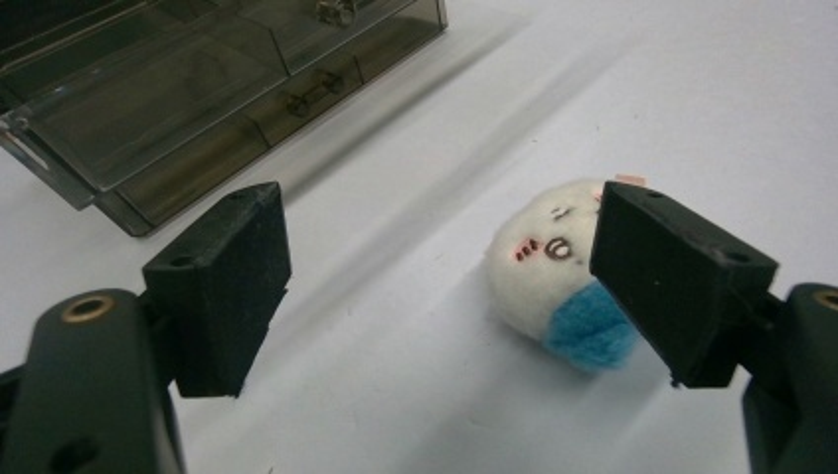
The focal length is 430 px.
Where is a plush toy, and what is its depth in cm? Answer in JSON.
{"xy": [560, 307], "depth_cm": 12.3}
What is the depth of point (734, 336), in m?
0.072
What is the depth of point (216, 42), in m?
0.138
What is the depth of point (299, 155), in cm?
23.6
